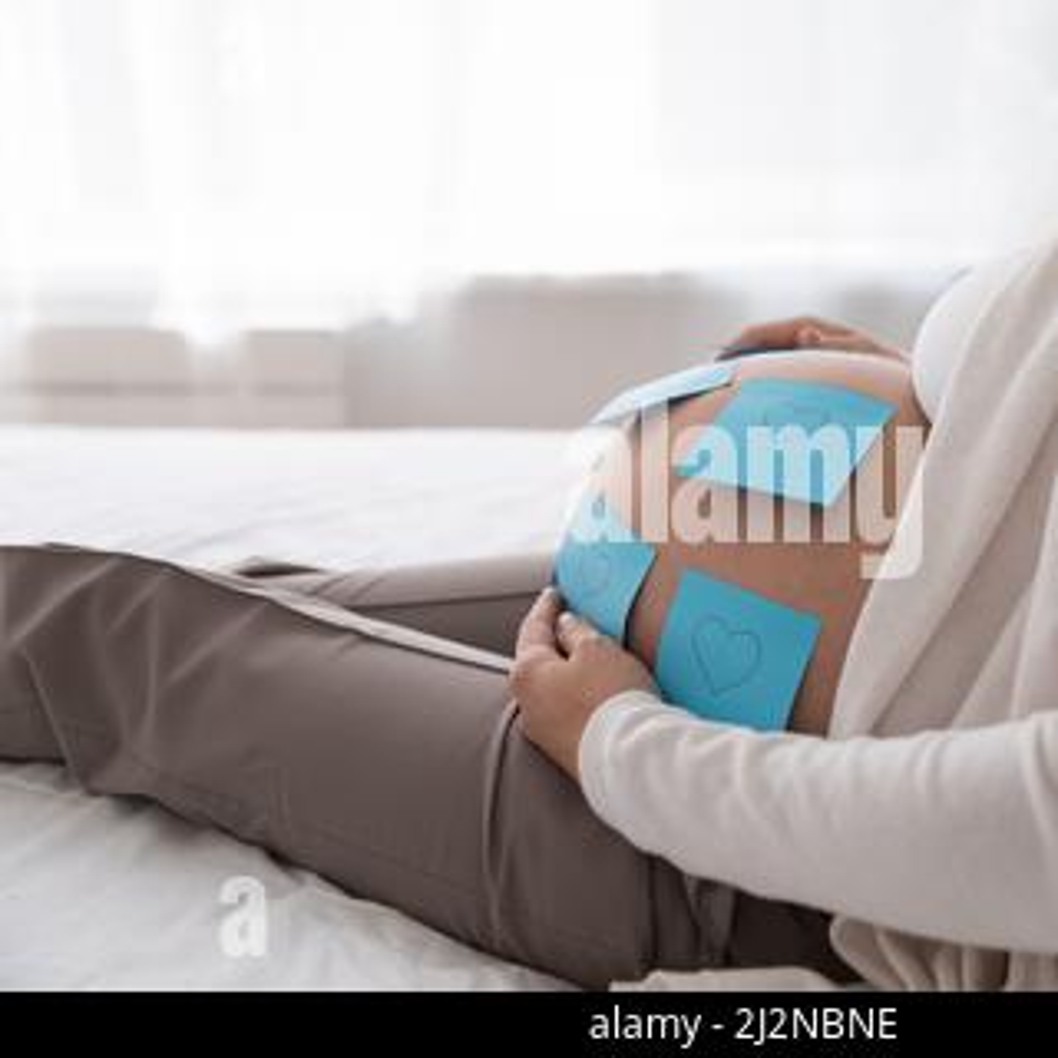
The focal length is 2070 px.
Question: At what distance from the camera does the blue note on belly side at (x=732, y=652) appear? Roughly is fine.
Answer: 787mm

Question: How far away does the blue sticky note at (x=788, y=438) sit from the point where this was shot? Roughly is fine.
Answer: 823mm

